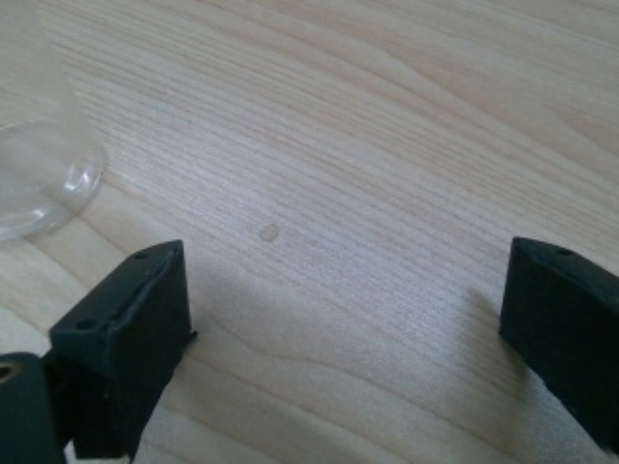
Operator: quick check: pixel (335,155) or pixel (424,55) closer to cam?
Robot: pixel (335,155)
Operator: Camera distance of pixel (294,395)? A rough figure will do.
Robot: 95 millimetres
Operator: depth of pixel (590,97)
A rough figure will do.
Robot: 140 millimetres
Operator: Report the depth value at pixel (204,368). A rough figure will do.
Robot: 98 millimetres
